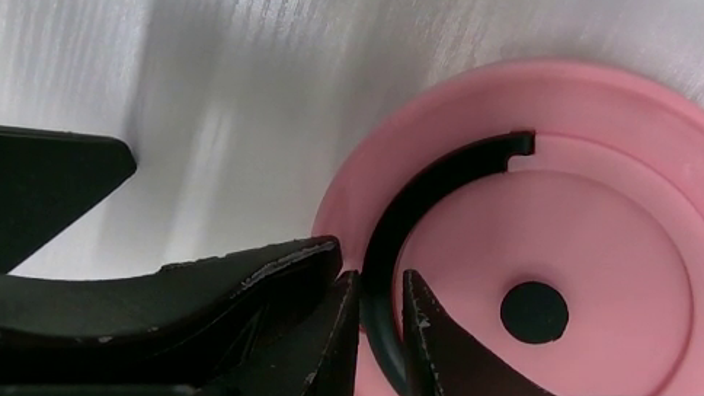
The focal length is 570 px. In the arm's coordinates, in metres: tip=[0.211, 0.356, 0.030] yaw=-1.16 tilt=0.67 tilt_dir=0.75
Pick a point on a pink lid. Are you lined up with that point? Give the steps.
Pink lid: pixel (640, 211)
Where the gripper would land, going straight down: (382, 272)
Error right in the image ≈ 0.063 m
Error up in the image ≈ 0.020 m
Image right, in the arm's axes = (cos(yaw), sin(yaw)) = (cos(-1.16), sin(-1.16)) = (0.399, -0.917)
Image up, in the arm's axes = (-sin(yaw), cos(yaw)) = (0.917, 0.399)
Move = error right · image right + error up · image up = 0.063 · (0.399, -0.917) + 0.020 · (0.917, 0.399) = (0.043, -0.050) m
New position = tip + move = (0.211, 0.356) + (0.043, -0.050) = (0.254, 0.306) m
Distance to move = √(0.043² + (-0.050)²) = 0.066 m
Lined up (within 0.02 m)? 0.066 ≥ 0.02, so no
